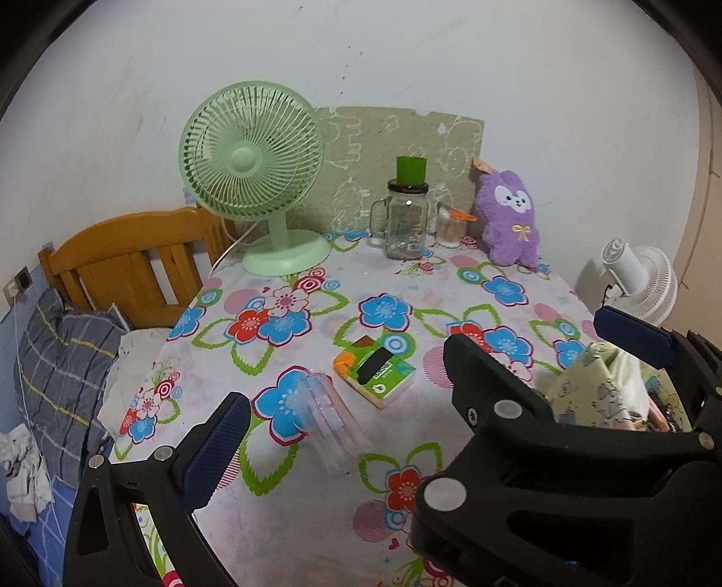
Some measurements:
### So is the flower-patterned counter at (316, 497) further from the camera than 40 cm, would you say?
Options: No | Yes
No

### Say the depth of the mint-green plastic desk fan at (253, 172).
Options: 15.4 cm | 62.5 cm | 31.0 cm | 7.6 cm
31.0 cm

### Say the depth of the spot at (535, 414).
Options: 8.6 cm | 13.1 cm | 5.6 cm
5.6 cm

### The spot at (525, 165) and the spot at (537, 452): which is further from the camera?
Options: the spot at (537, 452) | the spot at (525, 165)
the spot at (525, 165)

